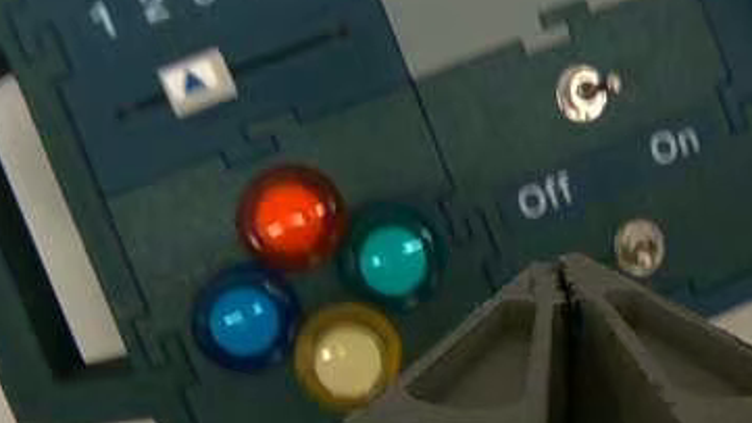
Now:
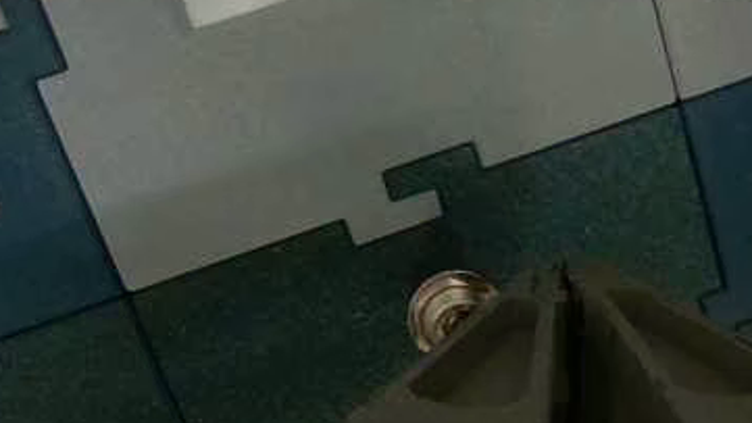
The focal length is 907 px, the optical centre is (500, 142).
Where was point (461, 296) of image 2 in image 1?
[589, 76]
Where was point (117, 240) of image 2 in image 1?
[407, 50]
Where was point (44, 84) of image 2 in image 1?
out of view
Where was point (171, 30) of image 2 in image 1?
out of view
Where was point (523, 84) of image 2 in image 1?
out of view
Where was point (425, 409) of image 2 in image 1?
on the gripper
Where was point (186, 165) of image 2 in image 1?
[441, 11]
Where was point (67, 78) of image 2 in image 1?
out of view
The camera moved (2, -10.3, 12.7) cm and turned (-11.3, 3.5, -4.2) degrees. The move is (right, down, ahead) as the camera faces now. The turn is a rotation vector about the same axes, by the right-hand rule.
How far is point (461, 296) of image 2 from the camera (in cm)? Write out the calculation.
In image 1: (589, 76)
Lens distortion: small
With the camera's turn undone = (589, 76) rotated by (11.3, -3.5, 4.2) degrees = (547, -103)
Disparity in y = -103 - 296 = -399 px
Pixels from centre = -103 - 142 = -245 px
Depth = (focal length * move down - pixels from centre * move ahead) / disparity = (907 * (-10.3) - (-245) * 12.7) / (-399) = (-9342.1 - (-3111.5)) / (-399) = -6230.6 / (-399) = 15.6 cm
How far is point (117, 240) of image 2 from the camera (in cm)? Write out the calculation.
In image 1: (407, 50)
Lens distortion: small
With the camera's turn undone = (407, 50) rotated by (11.3, -3.5, 4.2) degrees = (360, -147)
Disparity in y = -147 - 240 = -387 px
Pixels from centre = -147 - 142 = -289 px
Depth = (focal length * move down - pixels from centre * move ahead) / disparity = (907 * (-10.3) - (-289) * 12.7) / (-387) = (-9342.1 - (-3670.3)) / (-387) = -5671.8 / (-387) = 14.7 cm
